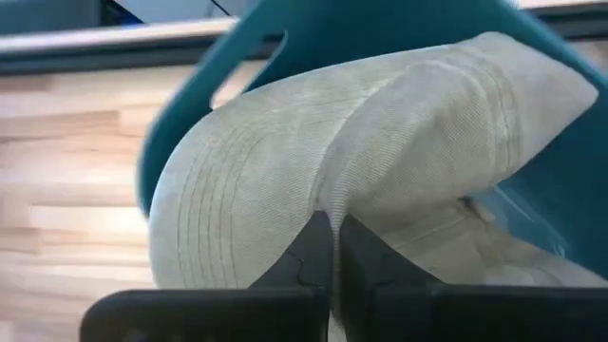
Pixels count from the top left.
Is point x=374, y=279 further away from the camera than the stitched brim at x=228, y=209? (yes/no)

no

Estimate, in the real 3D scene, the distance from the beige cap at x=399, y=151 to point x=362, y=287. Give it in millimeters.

59 mm

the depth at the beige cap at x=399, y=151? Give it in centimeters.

11.2 cm

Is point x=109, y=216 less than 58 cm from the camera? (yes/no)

yes

